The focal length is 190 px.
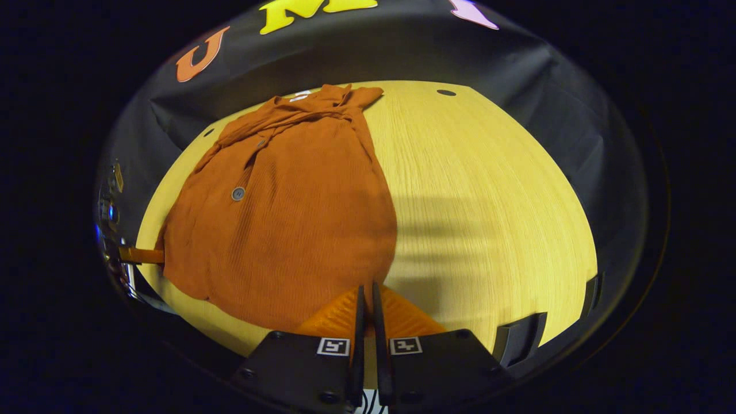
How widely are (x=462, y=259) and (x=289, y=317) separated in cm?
18.5

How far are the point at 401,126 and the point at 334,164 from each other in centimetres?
16.0

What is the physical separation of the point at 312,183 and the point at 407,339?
242 mm

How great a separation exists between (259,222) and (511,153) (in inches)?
17.19

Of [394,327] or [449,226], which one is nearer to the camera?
[394,327]

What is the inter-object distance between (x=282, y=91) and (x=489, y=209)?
2.950 feet

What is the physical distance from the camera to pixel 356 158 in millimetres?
278

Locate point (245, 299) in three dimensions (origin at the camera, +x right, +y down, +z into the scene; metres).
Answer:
(-0.136, 0.109, 0.148)

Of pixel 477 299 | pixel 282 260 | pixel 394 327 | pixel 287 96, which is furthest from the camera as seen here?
pixel 287 96

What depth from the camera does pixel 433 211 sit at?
0.677 ft

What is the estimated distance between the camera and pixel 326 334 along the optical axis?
0.07 metres

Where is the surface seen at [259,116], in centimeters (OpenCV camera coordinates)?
(-32.5, -32.0, 41.3)

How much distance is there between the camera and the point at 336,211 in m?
0.22

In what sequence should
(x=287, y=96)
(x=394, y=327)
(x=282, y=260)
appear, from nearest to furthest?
(x=394, y=327), (x=282, y=260), (x=287, y=96)

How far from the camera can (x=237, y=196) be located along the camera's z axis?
0.826 feet

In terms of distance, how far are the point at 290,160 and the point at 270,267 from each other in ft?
0.69

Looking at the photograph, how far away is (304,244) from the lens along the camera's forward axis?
0.20m

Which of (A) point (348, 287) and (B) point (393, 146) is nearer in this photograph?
(A) point (348, 287)

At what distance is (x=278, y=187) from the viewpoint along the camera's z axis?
0.25m

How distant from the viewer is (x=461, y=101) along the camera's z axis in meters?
0.40

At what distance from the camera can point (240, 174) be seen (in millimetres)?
291

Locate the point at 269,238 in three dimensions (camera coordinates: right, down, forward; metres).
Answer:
(-0.120, 0.038, 0.199)

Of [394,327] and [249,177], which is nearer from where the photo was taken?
[394,327]
